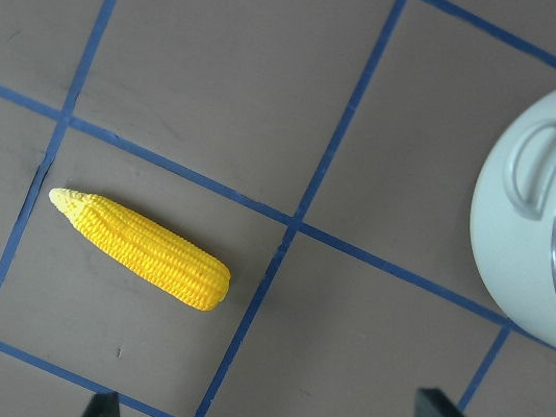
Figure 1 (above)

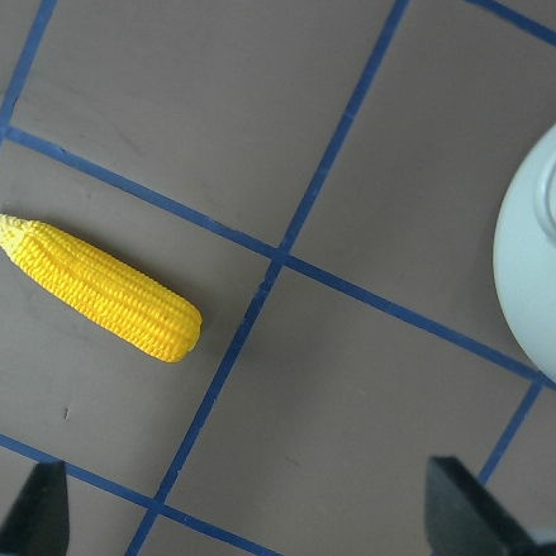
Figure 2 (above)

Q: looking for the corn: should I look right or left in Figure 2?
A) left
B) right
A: A
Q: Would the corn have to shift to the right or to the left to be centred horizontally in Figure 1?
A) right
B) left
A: A
